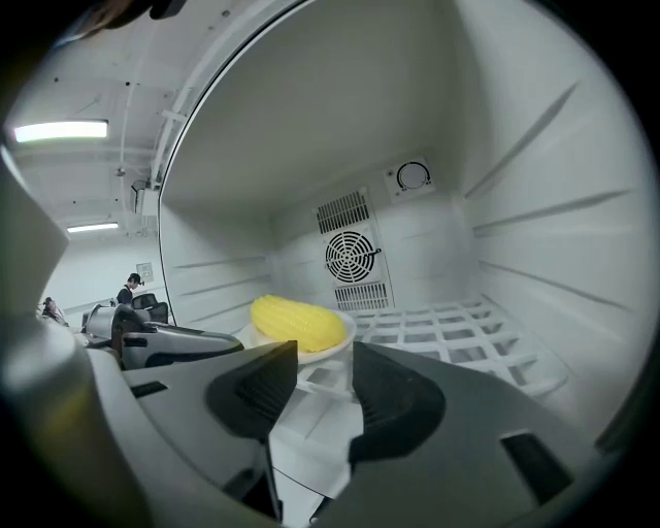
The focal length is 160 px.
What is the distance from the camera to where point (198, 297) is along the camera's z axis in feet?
0.64

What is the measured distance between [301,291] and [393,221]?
0.701 feet

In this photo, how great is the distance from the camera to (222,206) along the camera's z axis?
0.761 feet

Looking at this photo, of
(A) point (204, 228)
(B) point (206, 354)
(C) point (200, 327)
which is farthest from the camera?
(A) point (204, 228)

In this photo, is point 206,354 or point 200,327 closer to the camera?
point 206,354

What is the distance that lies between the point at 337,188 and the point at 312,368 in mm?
255

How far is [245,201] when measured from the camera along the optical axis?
0.25 m

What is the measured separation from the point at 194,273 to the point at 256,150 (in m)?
0.19

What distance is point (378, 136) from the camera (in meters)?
0.15

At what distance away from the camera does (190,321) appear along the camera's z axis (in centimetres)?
17.6

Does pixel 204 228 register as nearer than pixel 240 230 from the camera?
Yes

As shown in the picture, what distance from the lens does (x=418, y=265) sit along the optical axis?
0.666 ft

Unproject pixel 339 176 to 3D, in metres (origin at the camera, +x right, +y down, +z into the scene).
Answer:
(0.022, -0.144, 0.235)

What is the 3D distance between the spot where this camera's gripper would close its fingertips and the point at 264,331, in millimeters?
82

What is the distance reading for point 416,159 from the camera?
180mm

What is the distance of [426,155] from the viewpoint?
0.17 meters

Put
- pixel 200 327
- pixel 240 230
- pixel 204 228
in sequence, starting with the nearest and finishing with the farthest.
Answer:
1. pixel 200 327
2. pixel 204 228
3. pixel 240 230

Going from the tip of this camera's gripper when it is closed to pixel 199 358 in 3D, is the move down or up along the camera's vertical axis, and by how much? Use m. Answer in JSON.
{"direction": "down", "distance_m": 0.023}

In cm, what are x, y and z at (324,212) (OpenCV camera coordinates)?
(-0.4, -9.0, 26.4)

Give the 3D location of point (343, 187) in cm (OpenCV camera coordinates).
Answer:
(2.9, -12.8, 24.0)

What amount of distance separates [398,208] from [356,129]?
0.12 m

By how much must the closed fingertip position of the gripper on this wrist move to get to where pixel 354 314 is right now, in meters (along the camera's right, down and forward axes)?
(0.051, 0.026, 0.135)

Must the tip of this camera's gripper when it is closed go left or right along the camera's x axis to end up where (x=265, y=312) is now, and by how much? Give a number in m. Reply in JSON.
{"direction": "left", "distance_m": 0.064}

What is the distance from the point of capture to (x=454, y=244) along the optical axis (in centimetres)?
17.5

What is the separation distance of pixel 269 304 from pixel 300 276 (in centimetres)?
13.3

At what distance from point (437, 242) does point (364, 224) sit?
0.11m
